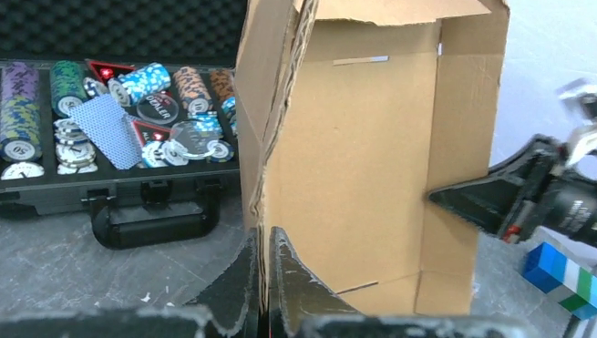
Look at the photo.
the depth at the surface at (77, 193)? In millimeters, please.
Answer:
~381 millimeters
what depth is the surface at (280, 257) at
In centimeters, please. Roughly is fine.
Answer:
~11 centimeters
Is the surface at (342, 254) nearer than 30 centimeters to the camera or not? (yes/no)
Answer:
no
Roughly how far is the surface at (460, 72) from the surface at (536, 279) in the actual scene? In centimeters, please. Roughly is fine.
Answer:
~38 centimeters
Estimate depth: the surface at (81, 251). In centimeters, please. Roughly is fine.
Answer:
~39 centimeters
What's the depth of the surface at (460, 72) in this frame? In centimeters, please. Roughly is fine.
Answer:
~38 centimeters
